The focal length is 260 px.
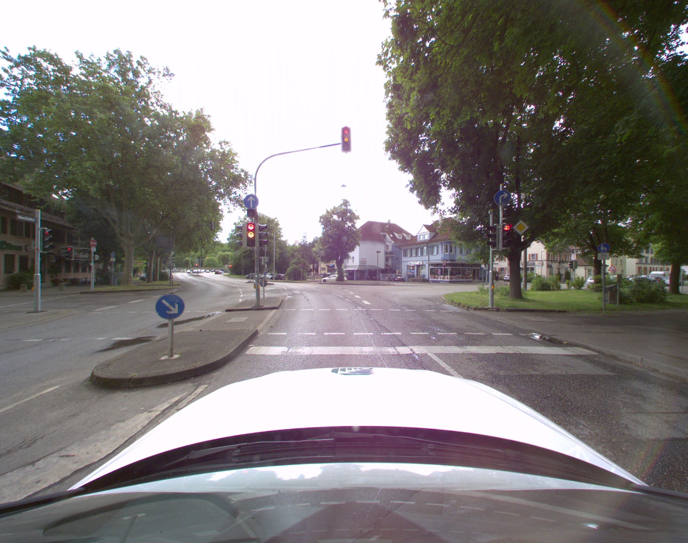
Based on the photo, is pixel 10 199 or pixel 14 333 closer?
pixel 14 333

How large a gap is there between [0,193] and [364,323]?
110 feet

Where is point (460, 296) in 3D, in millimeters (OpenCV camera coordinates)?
(6982, 1641, 16066)

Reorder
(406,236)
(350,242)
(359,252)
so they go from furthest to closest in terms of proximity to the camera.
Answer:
1. (406,236)
2. (359,252)
3. (350,242)

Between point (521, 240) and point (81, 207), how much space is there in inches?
1497

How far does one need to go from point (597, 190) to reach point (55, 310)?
21504mm

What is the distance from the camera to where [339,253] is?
37463mm

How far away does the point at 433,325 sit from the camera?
7.29 metres

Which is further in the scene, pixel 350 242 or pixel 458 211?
pixel 350 242

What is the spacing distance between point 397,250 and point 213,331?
5737cm

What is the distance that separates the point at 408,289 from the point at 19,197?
36.9m

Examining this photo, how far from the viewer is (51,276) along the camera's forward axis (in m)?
26.2

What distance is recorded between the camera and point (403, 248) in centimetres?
5421

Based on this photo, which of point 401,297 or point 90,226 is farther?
point 90,226

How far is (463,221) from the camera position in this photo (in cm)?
1745

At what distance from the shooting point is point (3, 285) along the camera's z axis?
20.5 m

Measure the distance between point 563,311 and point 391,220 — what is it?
190 ft

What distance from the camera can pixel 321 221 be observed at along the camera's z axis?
118 feet

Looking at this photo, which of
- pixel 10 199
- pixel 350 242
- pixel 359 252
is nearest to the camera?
pixel 10 199

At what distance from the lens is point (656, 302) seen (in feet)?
44.4

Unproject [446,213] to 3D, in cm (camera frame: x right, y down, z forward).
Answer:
(635, -359, 1669)

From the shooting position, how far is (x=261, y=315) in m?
8.90

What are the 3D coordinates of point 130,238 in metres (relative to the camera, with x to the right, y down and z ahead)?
(-19.31, -2.74, 22.75)
